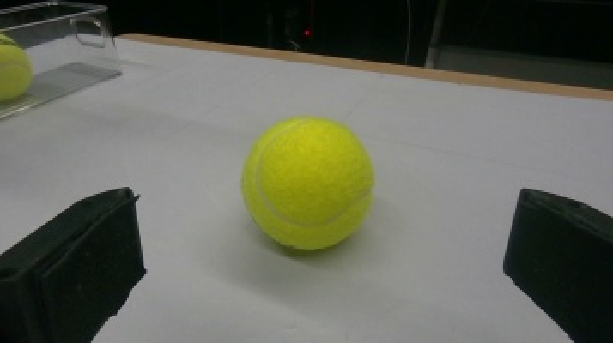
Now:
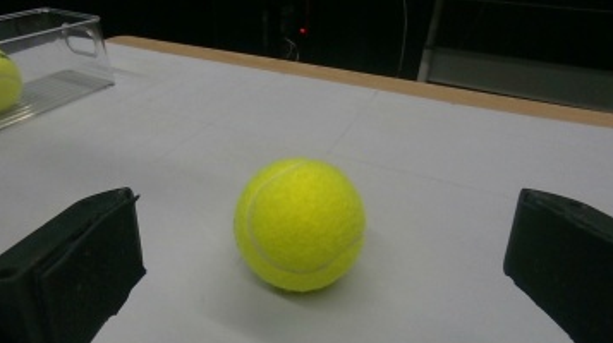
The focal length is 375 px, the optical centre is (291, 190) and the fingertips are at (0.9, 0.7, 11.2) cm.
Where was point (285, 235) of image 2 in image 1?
[294, 186]
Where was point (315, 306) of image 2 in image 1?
[323, 265]
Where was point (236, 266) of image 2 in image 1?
[244, 232]
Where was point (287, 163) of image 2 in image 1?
[294, 120]
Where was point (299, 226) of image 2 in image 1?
[308, 176]
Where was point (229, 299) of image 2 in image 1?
[237, 260]
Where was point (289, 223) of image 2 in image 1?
[297, 174]
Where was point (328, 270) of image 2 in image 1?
[337, 223]
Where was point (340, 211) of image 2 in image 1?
[349, 163]
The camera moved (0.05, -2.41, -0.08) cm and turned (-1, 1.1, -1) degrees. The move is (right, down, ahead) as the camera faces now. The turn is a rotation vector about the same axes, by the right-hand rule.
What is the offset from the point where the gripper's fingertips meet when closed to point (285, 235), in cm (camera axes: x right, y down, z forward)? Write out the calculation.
Same point in image 1: (294, 186)
Lens distortion: small
Corrected for the turn = (294, 186) rotated by (1, -1.1, 1) degrees = (287, 179)
Shift in y = 179 - 235 = -56 px
Pixels from centre = 179 - 190 = -11 px
Depth = (focal length * move down - pixels from centre * move ahead) / shift = (375 * (-2.41) - (-11) * (-0.08)) / (-56) = (-903.75 - 0.88) / (-56) = -904.63 / (-56) = 16.2 cm
Right of the camera = (x - centre x) * depth / focal length = (285 - 291) * 16.2 / 375 = -0.3 cm
Down from the camera = (y - centre y) * depth / focal length = (235 - 190) * 16.2 / 375 = 1.9 cm
Offset = (right, down, depth) - fingertips = (-0.3, 1.9, 16.2) - (0.9, 0.7, 11.2) = (-1.2, 1.2, 5.0) cm
Is that point where the fingertips would close? no
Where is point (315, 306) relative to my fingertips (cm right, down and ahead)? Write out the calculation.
Same point in image 1: (323, 265)
Lens distortion: small
Corrected for the turn = (323, 265) rotated by (1, -1.1, 1) degrees = (314, 259)
Shift in y = 259 - 306 = -47 px
Pixels from centre = 259 - 190 = 69 px
Depth = (focal length * move down - pixels from centre * move ahead) / shift = (375 * (-2.41) - 69 * (-0.08)) / (-47) = (-903.75 - (-5.52)) / (-47) = -898.23 / (-47) = 19.1 cm
Right of the camera = (x - centre x) * depth / focal length = (315 - 291) * 19.1 / 375 = 1.2 cm
Down from the camera = (y - centre y) * depth / focal length = (306 - 190) * 19.1 / 375 = 5.9 cm
Offset = (right, down, depth) - fingertips = (1.2, 5.9, 19.1) - (0.9, 0.7, 11.2) = (0.3, 5.2, 7.9) cm
Is that point where the fingertips would close? no
